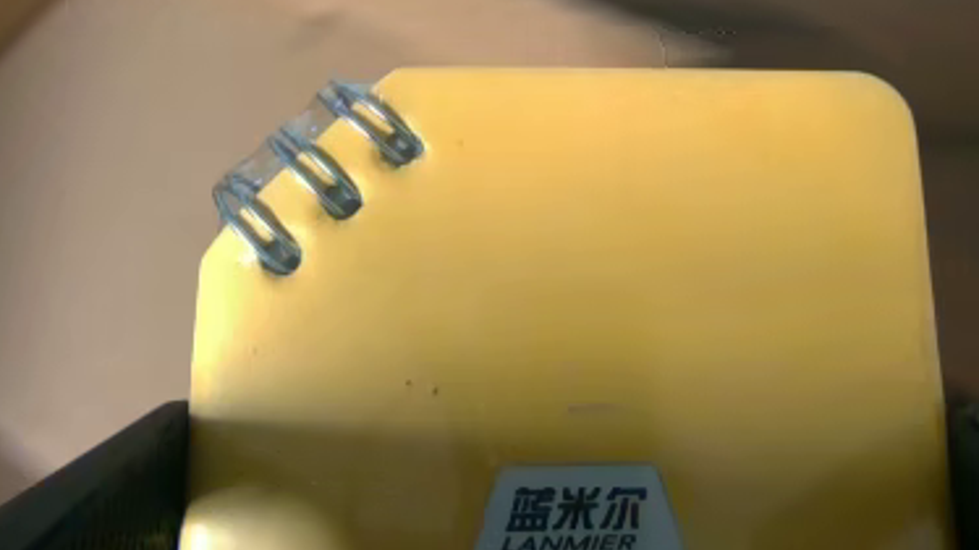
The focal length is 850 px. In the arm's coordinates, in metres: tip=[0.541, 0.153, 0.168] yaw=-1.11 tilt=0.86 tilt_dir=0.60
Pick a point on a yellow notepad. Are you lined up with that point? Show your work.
Yellow notepad: pixel (564, 386)
Spot straight below the gripper: (558, 470)
Offset right in the image ≈ 0.003 m
Offset up in the image ≈ 0.006 m
Image right, in the arm's axes = (cos(yaw), sin(yaw)) = (cos(-1.11), sin(-1.11)) = (0.445, -0.896)
Image up, in the arm's axes = (-sin(yaw), cos(yaw)) = (0.896, 0.445)
Move = offset right × image right + offset up × image up = 0.003 × (0.445, -0.896) + 0.006 × (0.896, 0.445) = (0.007, 0.000) m
New position = tip + move = (0.541, 0.153) + (0.007, 0.000) = (0.548, 0.153) m
Length of the move = √(0.007² + 0.000²) = 0.007 m
Lined up (within 0.02 m)? 0.007 < 0.02, so yes
